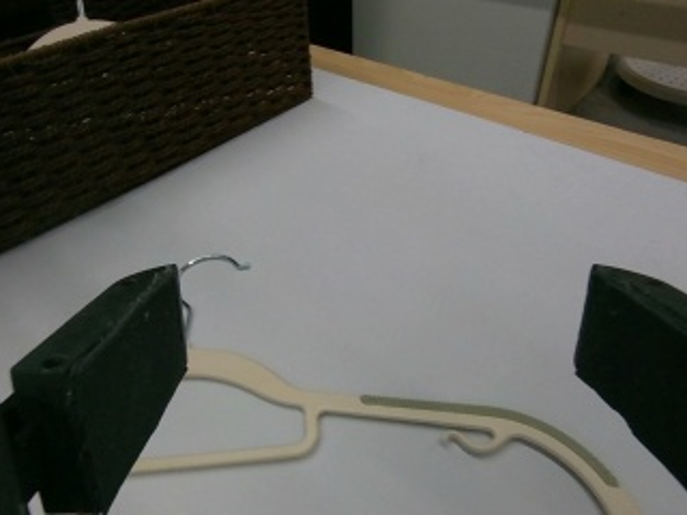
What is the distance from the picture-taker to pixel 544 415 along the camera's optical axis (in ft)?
0.761

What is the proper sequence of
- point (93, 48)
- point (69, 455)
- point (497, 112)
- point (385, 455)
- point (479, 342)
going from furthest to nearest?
point (497, 112) > point (93, 48) > point (479, 342) > point (385, 455) > point (69, 455)

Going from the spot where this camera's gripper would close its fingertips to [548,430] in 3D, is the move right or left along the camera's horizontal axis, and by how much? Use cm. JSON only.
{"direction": "right", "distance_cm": 9.1}

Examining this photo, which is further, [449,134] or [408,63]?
[408,63]

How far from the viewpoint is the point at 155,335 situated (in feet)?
0.269

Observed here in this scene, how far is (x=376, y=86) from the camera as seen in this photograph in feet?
1.708

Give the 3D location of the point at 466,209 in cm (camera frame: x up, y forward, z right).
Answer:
(3.7, 35.4, 9.3)

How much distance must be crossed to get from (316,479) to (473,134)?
33.5cm

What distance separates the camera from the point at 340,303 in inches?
11.56

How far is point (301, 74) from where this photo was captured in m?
0.480

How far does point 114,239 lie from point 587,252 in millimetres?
340

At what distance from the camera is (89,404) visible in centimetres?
6.3

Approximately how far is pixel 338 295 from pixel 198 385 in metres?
0.099

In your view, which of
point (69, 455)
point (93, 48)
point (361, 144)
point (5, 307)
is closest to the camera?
point (69, 455)

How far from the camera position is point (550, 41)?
132.7 cm

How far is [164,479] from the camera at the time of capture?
8.63 inches

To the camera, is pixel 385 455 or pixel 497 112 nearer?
pixel 385 455

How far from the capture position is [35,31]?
0.508 metres

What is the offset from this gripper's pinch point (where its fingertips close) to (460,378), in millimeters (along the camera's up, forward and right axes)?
(-58, 137, 55)

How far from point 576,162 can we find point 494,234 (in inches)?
4.86

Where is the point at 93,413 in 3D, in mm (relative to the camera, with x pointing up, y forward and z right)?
(-22, 64, -35)

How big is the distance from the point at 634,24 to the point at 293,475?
4.688 feet

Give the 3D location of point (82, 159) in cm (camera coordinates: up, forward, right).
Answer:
(7.5, 35.3, -19.9)

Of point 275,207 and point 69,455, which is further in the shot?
point 275,207

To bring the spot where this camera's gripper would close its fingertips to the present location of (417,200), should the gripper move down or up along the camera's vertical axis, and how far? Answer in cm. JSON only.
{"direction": "up", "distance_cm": 5.1}

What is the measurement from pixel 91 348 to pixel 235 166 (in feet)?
1.213

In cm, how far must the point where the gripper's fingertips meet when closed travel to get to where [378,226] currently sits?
23.6
